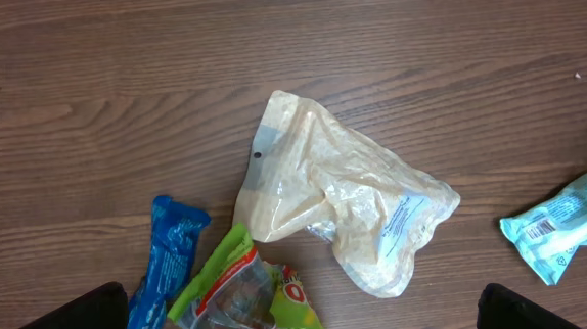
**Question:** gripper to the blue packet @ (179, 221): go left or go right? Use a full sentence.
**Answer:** The lateral correction needed for the blue packet @ (179, 221) is to the left.

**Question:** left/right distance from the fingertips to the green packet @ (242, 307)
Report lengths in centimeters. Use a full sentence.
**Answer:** The lateral move that lines the hand up with the green packet @ (242, 307) is 4.9 centimeters to the left.

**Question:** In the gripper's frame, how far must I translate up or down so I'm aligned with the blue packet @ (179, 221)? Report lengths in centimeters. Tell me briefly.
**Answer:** Go 10.0 centimeters down.

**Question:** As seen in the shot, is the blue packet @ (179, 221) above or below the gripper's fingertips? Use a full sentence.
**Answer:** In the shot, the blue packet @ (179, 221) is above the gripper's fingertips.

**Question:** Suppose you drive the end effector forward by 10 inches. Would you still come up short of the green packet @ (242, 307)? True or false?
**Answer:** False

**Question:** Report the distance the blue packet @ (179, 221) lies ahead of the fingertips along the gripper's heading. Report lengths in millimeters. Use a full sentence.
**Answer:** The axial distance from the jaws to the blue packet @ (179, 221) is 201 millimeters.

